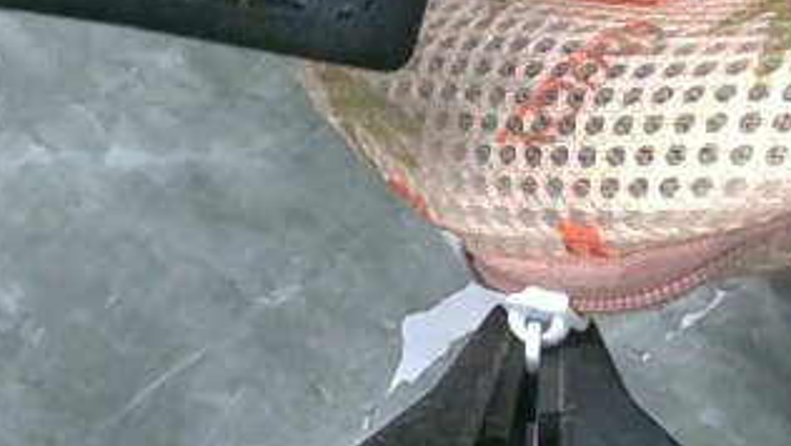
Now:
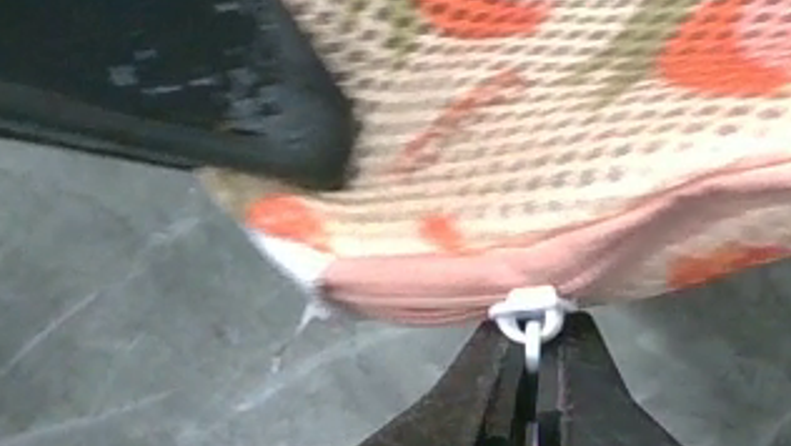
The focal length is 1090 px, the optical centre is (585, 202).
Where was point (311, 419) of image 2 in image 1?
out of view
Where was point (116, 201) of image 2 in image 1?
[226, 267]
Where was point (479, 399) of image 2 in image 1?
on the gripper
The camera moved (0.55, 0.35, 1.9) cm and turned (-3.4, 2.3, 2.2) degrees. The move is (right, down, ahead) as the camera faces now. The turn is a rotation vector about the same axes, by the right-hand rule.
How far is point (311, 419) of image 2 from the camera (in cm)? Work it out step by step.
In image 1: out of view, so can't triangulate
Depth ≈ 19.5 cm
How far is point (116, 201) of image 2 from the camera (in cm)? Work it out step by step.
In image 1: (226, 267)
Lens distortion: small
Without the rotation = (226, 267) rotated by (3.4, -2.3, -2.2) degrees = (179, 217)
Shift in x = 179 - 116 = 63 px
Pixels from centre = 179 - 585 = -406 px
Depth = (focal length · move right - pixels from centre · move ahead) / shift = (1090 · 0.55 - (-406) · 1.9) / 63 = (599.5 - (-771.4)) / 63 = 1370.9 / 63 = 21.8 cm
